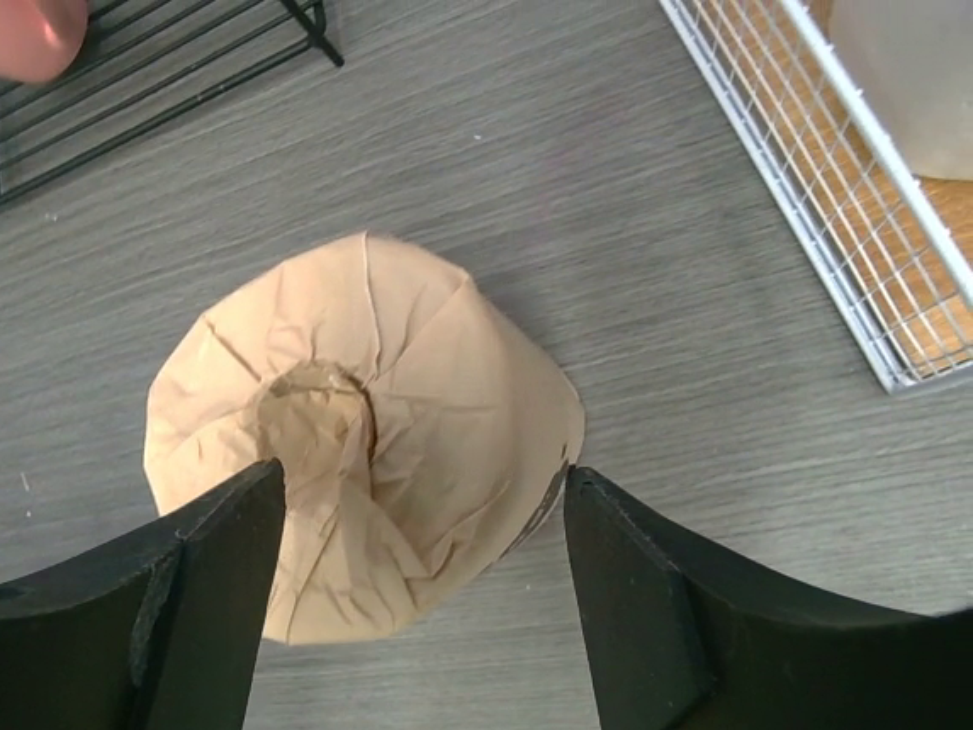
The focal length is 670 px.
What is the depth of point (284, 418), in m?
0.169
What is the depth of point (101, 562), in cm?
9.0
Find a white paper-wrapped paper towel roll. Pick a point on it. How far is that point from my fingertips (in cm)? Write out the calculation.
Where the fingertips would meet: pixel (419, 487), depth ≈ 14.9 cm
White paper-wrapped paper towel roll: pixel (423, 432), depth ≈ 15.7 cm
Forward = object depth − fingertip depth = 15.7 − 14.9 = 0.8 cm
Right of the fingertips ≈ 0.1 cm
Down from the fingertips ≈ -1.2 cm
Distance = √(forward² + right² + down²) = √(0.8² + 0.1² + (-1.2)²) = 1.4 cm
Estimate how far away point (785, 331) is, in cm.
23.2
